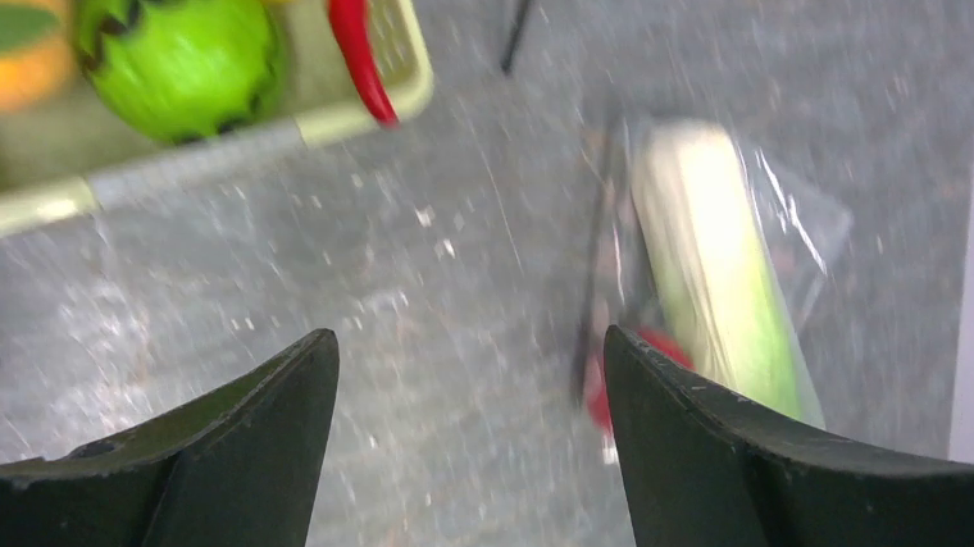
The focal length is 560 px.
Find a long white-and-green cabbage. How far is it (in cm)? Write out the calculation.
Location: (726, 314)
Opposite edges: (659, 294), (768, 261)
Size in pixels = sqrt((768 - 659)^2 + (294 - 261)^2) = 114 px
Physical size ≈ 7.1 cm
Depth = focal length * physical size / size in pixels = 560 * 7.1 / 114 = 34.9 cm
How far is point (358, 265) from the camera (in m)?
0.327
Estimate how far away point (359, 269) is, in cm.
32.8
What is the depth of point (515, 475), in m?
0.384
